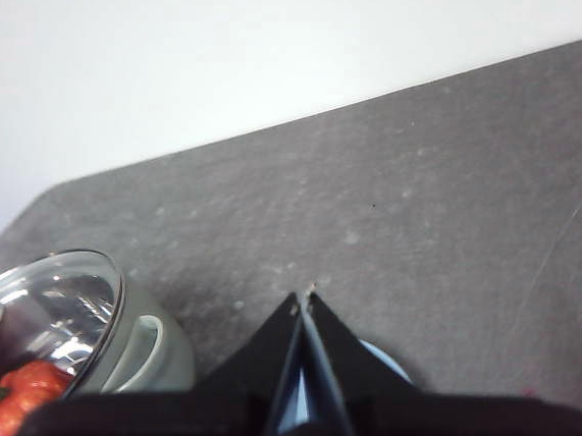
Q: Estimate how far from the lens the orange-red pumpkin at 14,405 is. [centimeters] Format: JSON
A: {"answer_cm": 37}
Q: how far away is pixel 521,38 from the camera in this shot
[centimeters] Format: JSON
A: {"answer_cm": 66}
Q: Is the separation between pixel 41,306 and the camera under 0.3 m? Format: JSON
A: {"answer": false}
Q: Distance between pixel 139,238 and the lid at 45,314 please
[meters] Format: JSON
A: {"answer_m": 0.26}
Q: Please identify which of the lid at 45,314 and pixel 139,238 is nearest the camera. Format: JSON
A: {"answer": "lid at 45,314"}
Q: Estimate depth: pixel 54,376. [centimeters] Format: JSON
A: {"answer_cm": 39}
